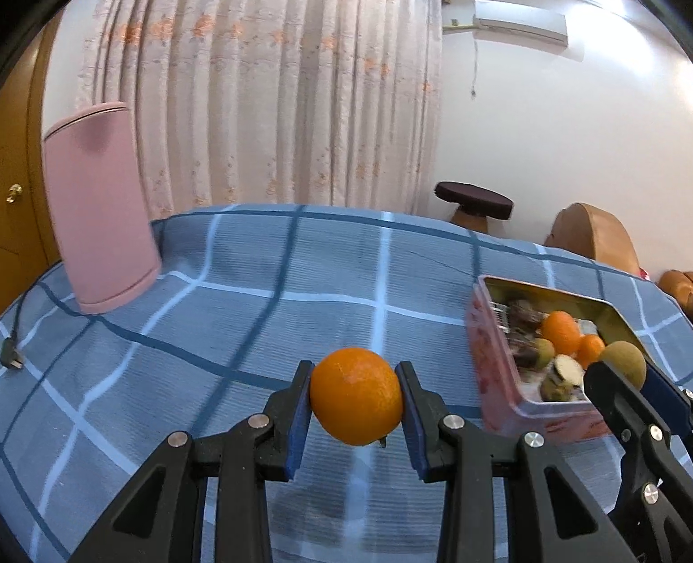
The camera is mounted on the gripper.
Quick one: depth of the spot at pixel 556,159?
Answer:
161.4 cm.
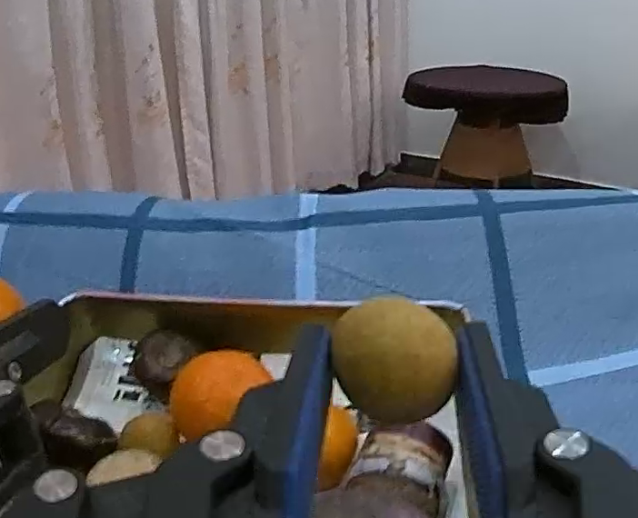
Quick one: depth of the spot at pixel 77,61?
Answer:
118.7 cm.
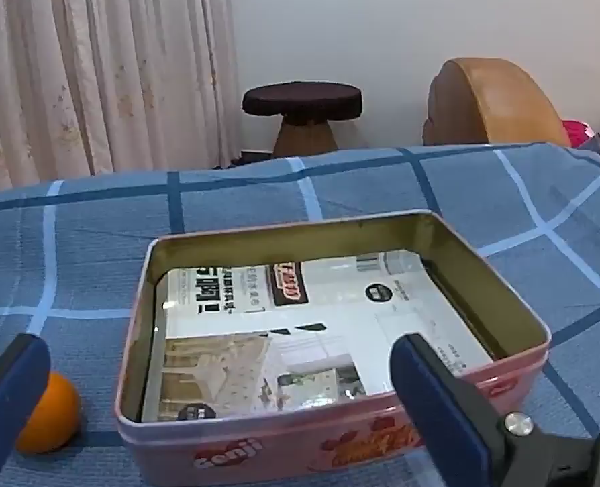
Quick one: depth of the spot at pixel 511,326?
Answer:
20.3 cm.
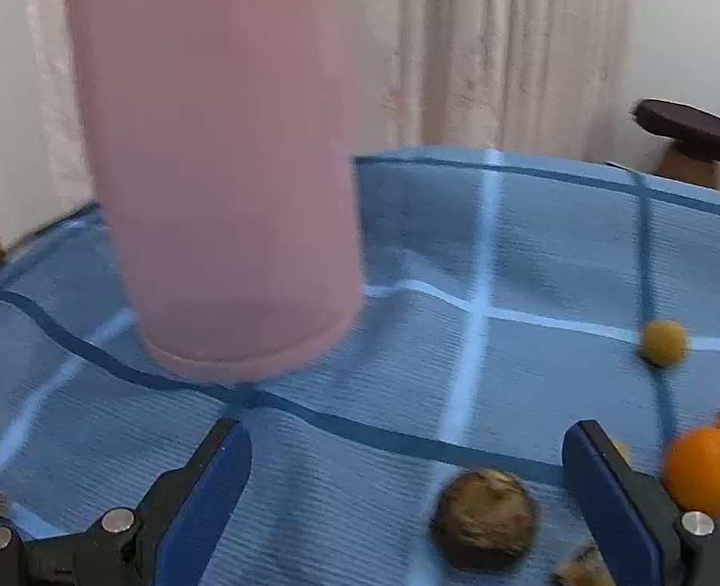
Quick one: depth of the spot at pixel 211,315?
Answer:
20.3 cm.
